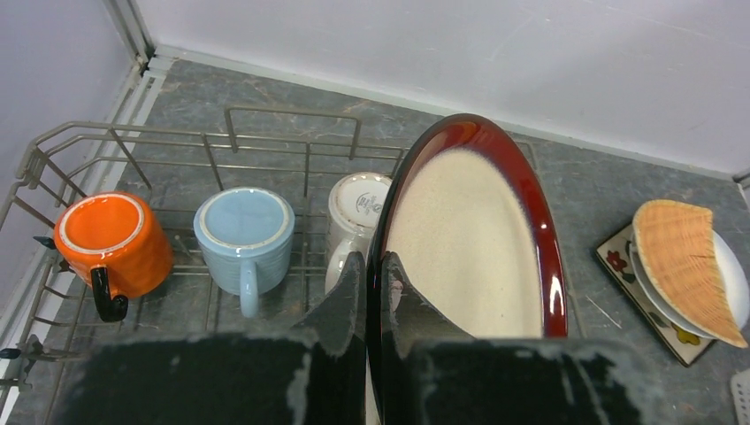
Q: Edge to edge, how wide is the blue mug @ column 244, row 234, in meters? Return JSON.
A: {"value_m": 0.113}
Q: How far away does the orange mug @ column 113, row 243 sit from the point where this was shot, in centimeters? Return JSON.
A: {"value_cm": 35.8}
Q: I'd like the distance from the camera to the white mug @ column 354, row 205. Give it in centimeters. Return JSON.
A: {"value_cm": 40.0}
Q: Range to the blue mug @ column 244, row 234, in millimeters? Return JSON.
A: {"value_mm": 391}
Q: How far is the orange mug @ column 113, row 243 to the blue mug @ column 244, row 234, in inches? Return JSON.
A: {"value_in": 4.6}
